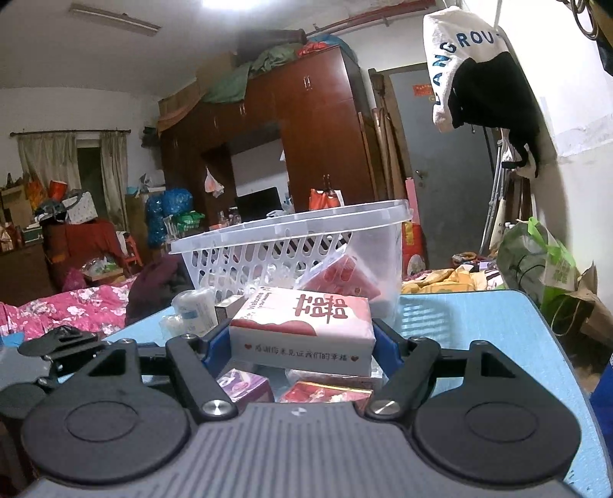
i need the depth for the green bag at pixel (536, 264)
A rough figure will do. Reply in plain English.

The green bag at pixel (536, 264) lies at roughly 0.7m from the camera.

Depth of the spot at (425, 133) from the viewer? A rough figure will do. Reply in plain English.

The camera sees the spot at (425, 133) at a depth of 2.2m.

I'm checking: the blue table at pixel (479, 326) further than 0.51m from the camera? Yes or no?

no

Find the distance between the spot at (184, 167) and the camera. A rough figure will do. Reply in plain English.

By my estimate, the spot at (184, 167) is 3.2m from the camera.

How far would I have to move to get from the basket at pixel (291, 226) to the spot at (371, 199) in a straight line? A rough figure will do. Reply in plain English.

The basket at pixel (291, 226) and the spot at (371, 199) are 2.2m apart.

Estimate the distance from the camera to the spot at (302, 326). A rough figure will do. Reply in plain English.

From the lens, the spot at (302, 326) is about 0.1m away.

